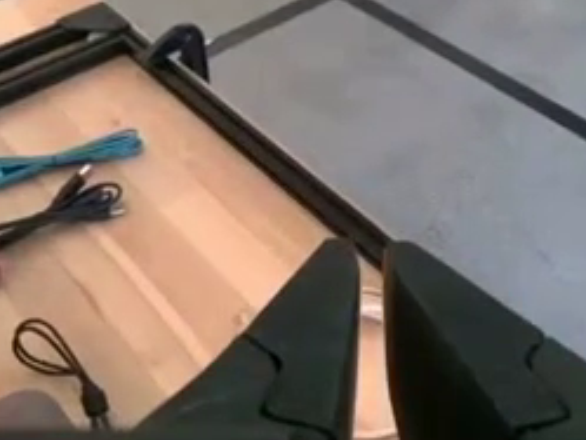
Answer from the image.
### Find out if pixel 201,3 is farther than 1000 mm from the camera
Yes.

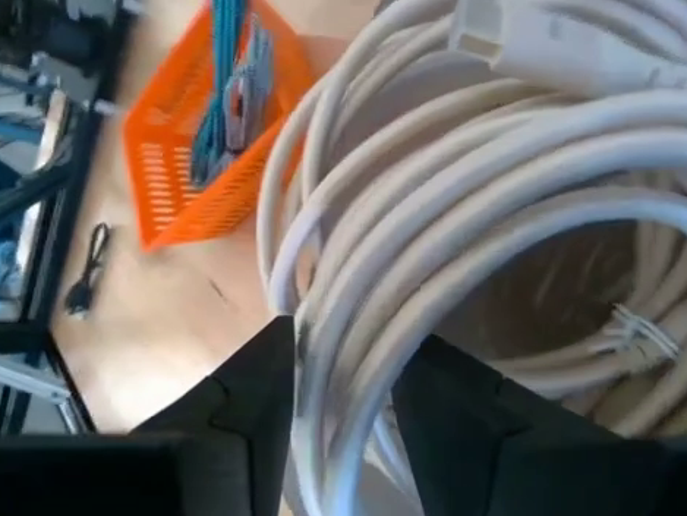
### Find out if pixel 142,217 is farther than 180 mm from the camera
Yes.

